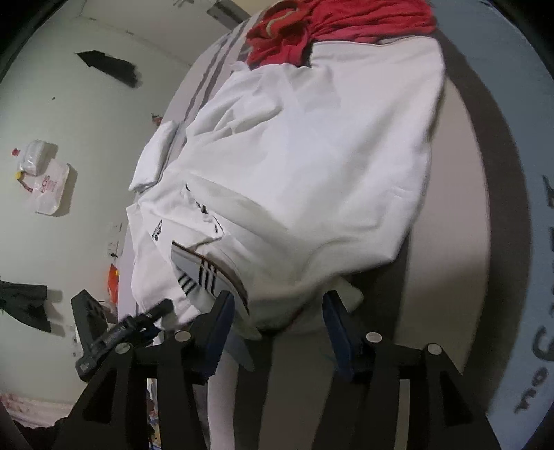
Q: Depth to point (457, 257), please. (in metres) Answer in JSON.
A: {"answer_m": 0.104}
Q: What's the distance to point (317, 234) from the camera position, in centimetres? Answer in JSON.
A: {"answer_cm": 15.1}
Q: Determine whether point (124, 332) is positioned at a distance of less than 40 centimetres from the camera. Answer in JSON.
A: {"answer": true}
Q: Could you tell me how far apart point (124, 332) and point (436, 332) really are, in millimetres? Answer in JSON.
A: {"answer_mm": 294}
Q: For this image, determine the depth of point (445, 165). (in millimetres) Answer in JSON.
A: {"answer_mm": 116}
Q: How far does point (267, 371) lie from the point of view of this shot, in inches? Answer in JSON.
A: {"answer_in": 6.9}
